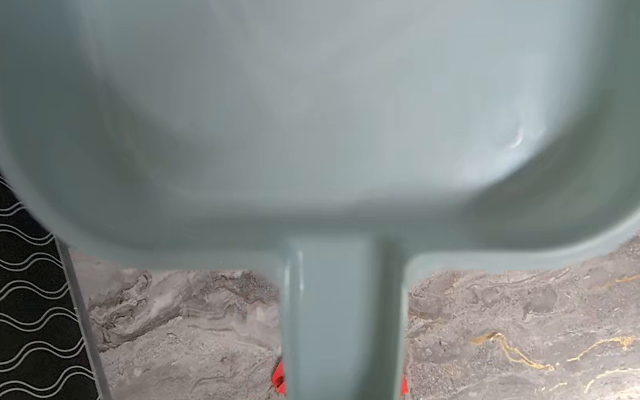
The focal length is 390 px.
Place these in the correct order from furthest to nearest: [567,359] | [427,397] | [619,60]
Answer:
[427,397] → [567,359] → [619,60]

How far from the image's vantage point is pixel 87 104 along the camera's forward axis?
71mm

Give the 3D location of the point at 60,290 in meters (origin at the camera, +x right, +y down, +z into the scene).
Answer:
(-0.372, 0.123, 0.588)

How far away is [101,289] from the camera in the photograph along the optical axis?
519 millimetres

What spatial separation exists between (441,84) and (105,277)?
554 mm

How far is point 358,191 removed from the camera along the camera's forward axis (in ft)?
0.221

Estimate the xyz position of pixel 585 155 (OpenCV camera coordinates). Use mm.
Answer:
(41, -7, 58)

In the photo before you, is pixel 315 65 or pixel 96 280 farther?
pixel 96 280

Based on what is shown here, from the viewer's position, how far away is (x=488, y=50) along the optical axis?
6.3 centimetres

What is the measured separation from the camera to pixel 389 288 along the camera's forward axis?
0.214ft

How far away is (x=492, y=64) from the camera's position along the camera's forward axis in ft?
0.206

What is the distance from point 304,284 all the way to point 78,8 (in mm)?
58

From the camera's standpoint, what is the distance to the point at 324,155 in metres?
0.068

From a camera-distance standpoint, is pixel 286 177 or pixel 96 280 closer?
pixel 286 177

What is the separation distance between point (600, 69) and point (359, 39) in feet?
0.125

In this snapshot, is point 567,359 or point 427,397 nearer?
point 567,359

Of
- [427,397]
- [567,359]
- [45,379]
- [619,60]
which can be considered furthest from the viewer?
[45,379]

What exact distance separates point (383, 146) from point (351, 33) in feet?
0.059

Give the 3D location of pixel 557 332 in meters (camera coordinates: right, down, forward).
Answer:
(0.213, 0.110, 0.329)

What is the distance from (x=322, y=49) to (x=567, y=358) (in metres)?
0.370

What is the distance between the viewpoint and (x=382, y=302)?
2.60 inches

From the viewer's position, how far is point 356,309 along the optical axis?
0.067 m

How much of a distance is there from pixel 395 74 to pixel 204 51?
0.109 ft
